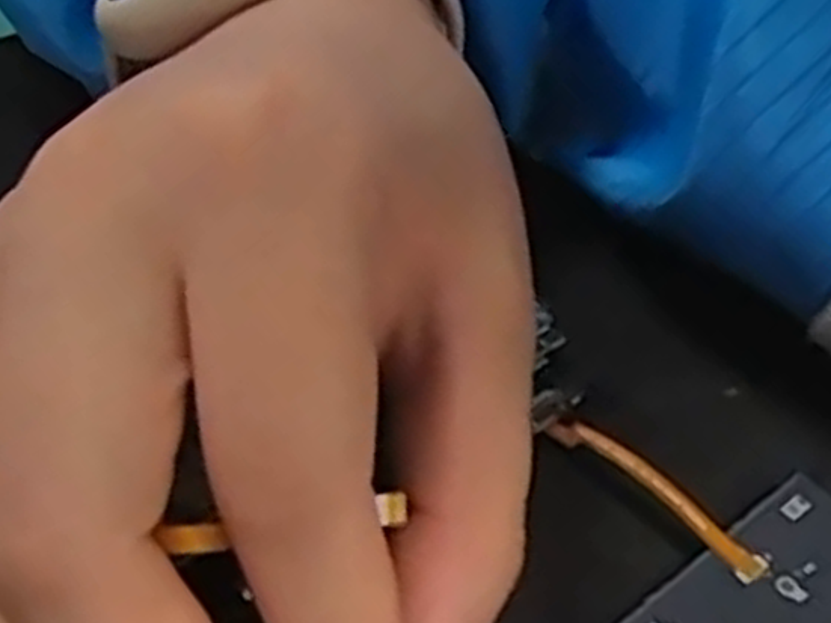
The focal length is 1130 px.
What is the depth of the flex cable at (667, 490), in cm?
16.9
